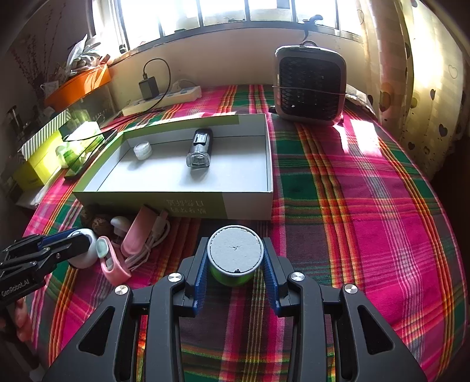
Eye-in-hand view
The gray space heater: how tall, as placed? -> ~12.6 centimetres.
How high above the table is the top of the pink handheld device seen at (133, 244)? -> ~2.3 centimetres.
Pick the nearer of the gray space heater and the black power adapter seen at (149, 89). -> The gray space heater.
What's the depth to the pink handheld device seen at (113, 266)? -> ~11.8 centimetres.
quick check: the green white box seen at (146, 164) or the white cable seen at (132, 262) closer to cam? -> The white cable.
